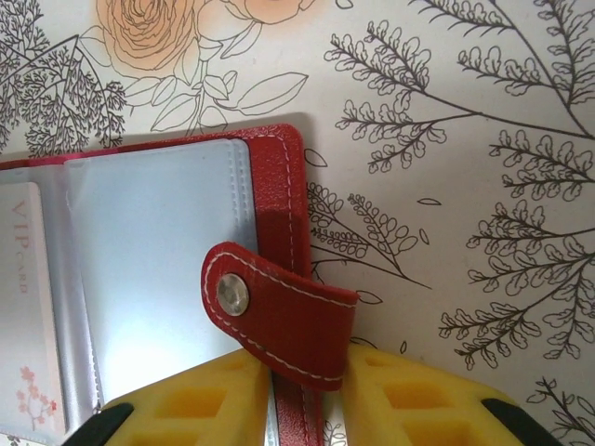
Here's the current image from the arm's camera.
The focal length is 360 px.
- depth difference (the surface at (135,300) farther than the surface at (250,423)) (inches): 1.7
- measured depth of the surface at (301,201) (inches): 3.5
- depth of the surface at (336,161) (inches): 3.5
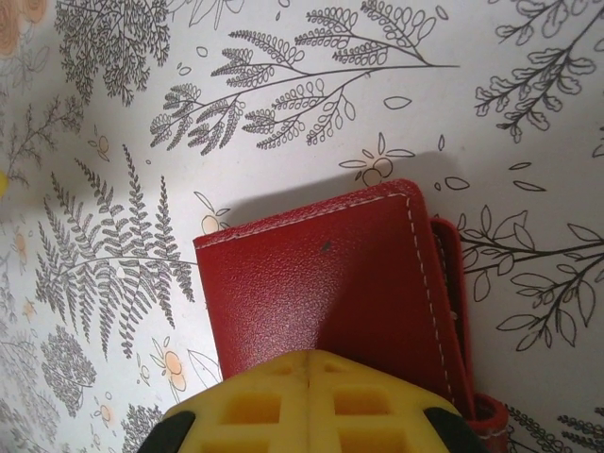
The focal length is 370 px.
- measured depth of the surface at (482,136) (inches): 2.8
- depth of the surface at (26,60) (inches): 6.5
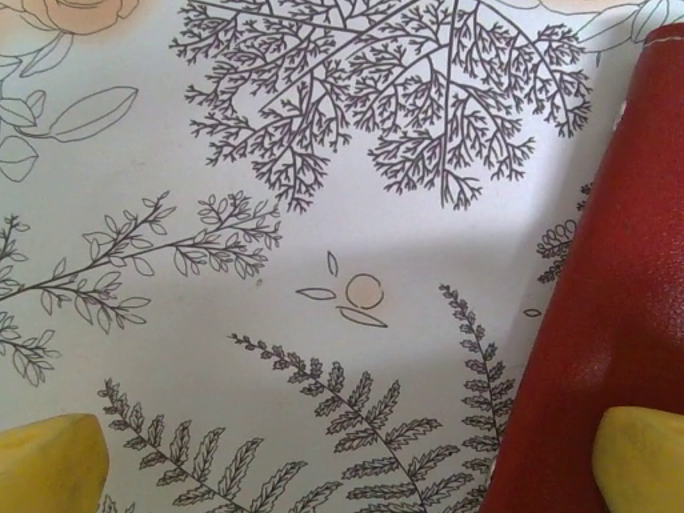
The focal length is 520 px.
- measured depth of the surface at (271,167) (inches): 4.2
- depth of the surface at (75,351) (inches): 4.3
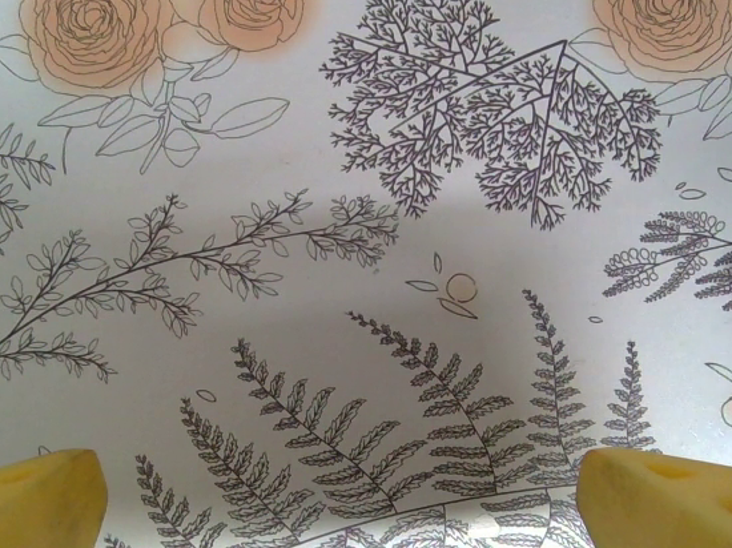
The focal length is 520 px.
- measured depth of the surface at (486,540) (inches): 4.9
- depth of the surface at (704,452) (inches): 5.0
